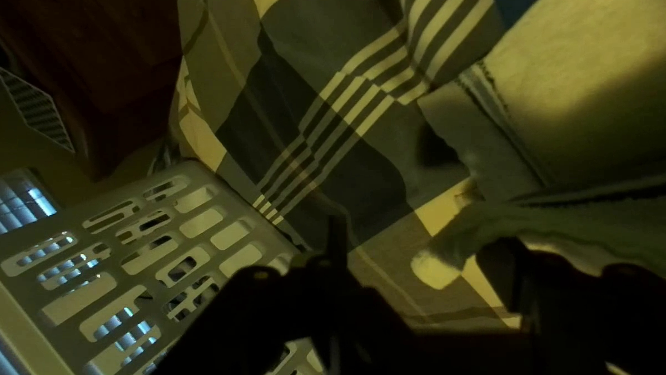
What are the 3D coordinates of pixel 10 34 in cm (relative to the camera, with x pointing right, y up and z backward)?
(-99.7, 47.3, -128.0)

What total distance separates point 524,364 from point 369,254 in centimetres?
22.7

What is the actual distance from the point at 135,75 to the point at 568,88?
1.563m

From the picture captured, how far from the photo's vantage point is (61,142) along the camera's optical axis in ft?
4.891

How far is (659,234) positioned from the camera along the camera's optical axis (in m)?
0.129

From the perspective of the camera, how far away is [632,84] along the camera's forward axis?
0.406 feet

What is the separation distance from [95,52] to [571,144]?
161.3cm

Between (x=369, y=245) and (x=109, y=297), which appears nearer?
(x=369, y=245)

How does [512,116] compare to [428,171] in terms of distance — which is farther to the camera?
[428,171]

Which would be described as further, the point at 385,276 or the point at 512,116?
the point at 385,276

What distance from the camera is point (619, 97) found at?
0.128 m

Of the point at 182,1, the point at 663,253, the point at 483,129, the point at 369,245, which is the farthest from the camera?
the point at 182,1

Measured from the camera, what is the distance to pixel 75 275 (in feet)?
1.275

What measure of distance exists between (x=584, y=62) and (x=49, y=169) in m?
1.898

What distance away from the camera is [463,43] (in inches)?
6.59

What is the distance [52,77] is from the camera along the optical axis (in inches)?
51.08

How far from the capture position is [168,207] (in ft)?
1.545

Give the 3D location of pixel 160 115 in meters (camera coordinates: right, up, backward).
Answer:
(-0.682, 0.285, -1.623)

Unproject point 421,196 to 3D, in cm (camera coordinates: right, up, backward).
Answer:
(5.3, -0.5, -24.2)

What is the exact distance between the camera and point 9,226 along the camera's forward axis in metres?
1.537

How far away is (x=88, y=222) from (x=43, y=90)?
1120mm

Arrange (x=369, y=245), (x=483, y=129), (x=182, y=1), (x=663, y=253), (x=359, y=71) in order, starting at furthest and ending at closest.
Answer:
(x=182, y=1) > (x=369, y=245) > (x=359, y=71) > (x=483, y=129) > (x=663, y=253)
